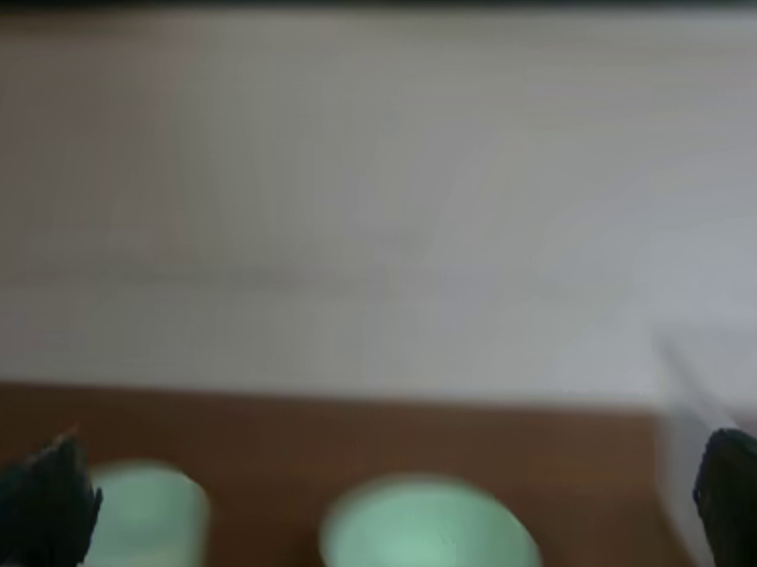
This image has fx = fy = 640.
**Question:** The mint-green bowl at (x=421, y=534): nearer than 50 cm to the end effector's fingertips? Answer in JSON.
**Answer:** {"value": true}

